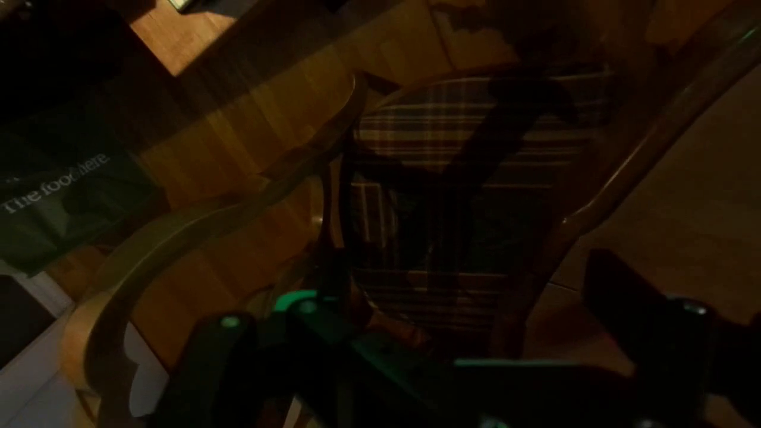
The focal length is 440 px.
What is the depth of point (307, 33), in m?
1.023
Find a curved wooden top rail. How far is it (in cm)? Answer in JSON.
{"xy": [98, 369], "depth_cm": 31.8}
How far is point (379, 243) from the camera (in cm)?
78.4
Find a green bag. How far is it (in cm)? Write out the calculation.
Pixel: (75, 183)
Opposite edges: (12, 122), (85, 243)
Apparent size = √((85 - 12)² + (243 - 122)²) = 141 px
True size ≈ 30.5 cm
Distance = focal length × true size / apparent size = 440 × 30.5 / 141 = 95.2 cm
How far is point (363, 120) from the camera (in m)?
0.683
